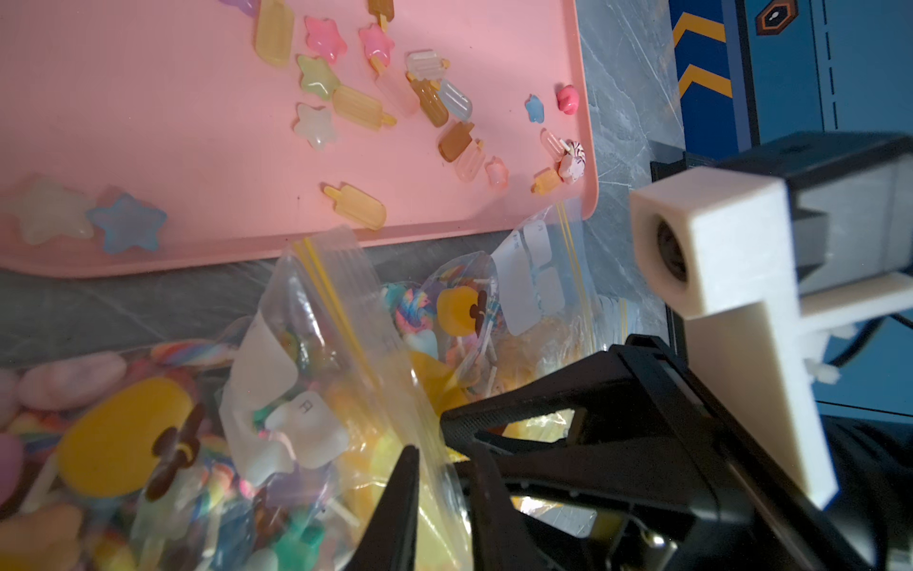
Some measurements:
[request] can u tell if the pink tray near (144, 103) is left or right of gripper
[reply] left
[request] Robot, how far forward along the tool axis is the pink tray near (144, 103) from your fingertips (millimetres)?
[reply] approximately 80 mm
[request] How far should the fingers shift up or down, in the wrist frame, to be in line with the pink tray near (144, 103) (millimetres)?
[reply] 89 mm up
